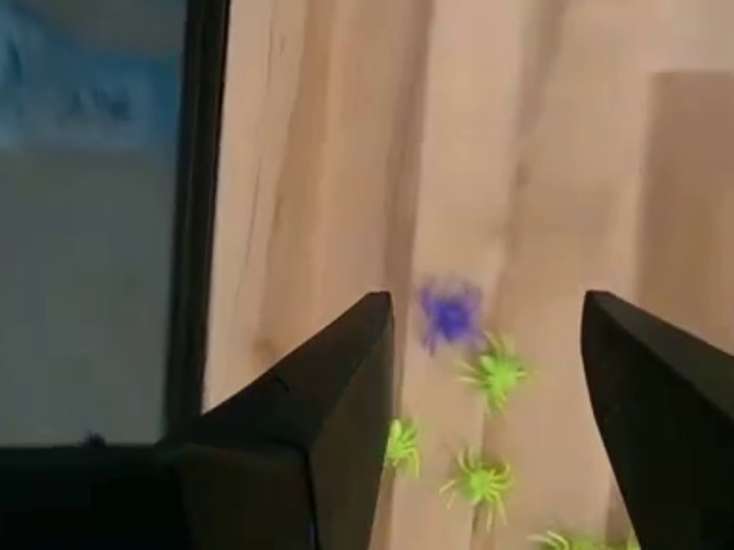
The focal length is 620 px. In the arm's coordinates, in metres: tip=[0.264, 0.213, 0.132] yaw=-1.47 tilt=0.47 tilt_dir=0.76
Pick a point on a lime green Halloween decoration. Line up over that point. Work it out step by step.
Lime green Halloween decoration: pixel (495, 373)
Where the gripper would land: (570, 260)
Error right in the picture ≈ -0.030 m
Error up in the picture ≈ -0.046 m
Picture right, in the arm's axes = (cos(yaw), sin(yaw)) = (cos(-1.47), sin(-1.47)) = (0.101, -0.995)
Picture up, in the arm's axes = (-sin(yaw), cos(yaw)) = (0.995, 0.101)
Move = error right * picture right + error up * picture up = -0.030 * (0.101, -0.995) + (-0.046) * (0.995, 0.101) = (-0.049, 0.025) m
New position = tip + move = (0.264, 0.213) + (-0.049, 0.025) = (0.215, 0.238) m
Length of the move = sqrt((-0.049)^2 + 0.025^2) = 0.055 m
Lined up already (within 0.02 m)? 0.055 >= 0.02, so no
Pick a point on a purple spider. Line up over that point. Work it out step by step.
Purple spider: pixel (453, 299)
Where the gripper would land: (570, 260)
Error right in the picture ≈ -0.047 m
Error up in the picture ≈ -0.017 m
Picture right, in the arm's axes = (cos(yaw), sin(yaw)) = (cos(-1.47), sin(-1.47)) = (0.101, -0.995)
Picture up, in the arm's axes = (-sin(yaw), cos(yaw)) = (0.995, 0.101)
Move = error right * picture right + error up * picture up = -0.047 * (0.101, -0.995) + (-0.017) * (0.995, 0.101) = (-0.022, 0.045) m
New position = tip + move = (0.264, 0.213) + (-0.022, 0.045) = (0.242, 0.258) m
Length of the move = sqrt((-0.022)^2 + 0.045^2) = 0.050 m
Lined up already (within 0.02 m)? 0.050 >= 0.02, so no
